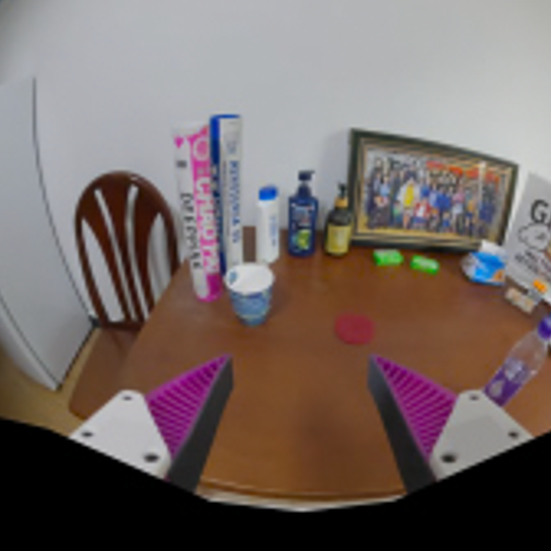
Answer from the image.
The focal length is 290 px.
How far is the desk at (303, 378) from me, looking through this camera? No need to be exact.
Approximately 490 millimeters
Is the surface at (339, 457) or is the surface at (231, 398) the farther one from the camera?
The surface at (231, 398)
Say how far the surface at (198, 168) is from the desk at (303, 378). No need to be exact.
Approximately 415 millimeters
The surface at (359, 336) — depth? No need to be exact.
Approximately 567 millimeters
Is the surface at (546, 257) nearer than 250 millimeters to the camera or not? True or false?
False
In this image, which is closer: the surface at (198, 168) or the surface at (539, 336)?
The surface at (539, 336)
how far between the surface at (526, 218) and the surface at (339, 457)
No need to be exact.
Approximately 830 millimeters
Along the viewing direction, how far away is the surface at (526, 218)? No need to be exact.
Approximately 600 millimeters
